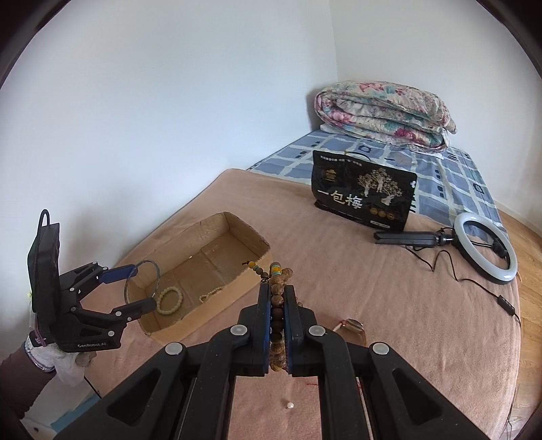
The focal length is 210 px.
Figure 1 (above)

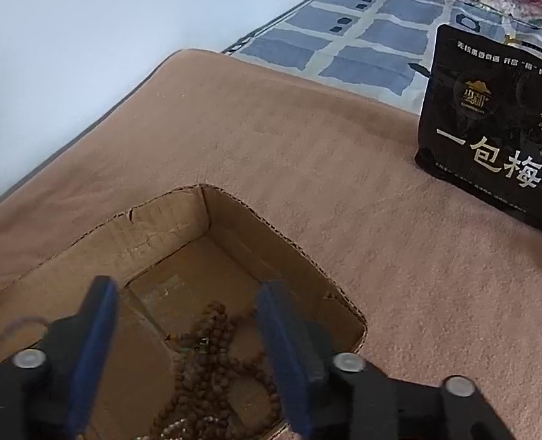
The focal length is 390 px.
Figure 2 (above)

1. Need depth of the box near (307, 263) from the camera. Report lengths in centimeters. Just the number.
23.8
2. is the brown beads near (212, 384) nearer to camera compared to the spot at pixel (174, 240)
Yep.
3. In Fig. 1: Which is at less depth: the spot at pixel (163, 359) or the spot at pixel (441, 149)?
spot at pixel (163, 359)
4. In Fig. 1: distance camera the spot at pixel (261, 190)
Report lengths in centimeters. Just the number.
59.8
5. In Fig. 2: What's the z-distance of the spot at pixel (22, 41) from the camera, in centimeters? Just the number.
30.7
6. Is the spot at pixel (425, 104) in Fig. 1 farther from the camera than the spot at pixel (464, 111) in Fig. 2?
Yep.
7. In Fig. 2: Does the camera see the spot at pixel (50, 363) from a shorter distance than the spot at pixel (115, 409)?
Yep.
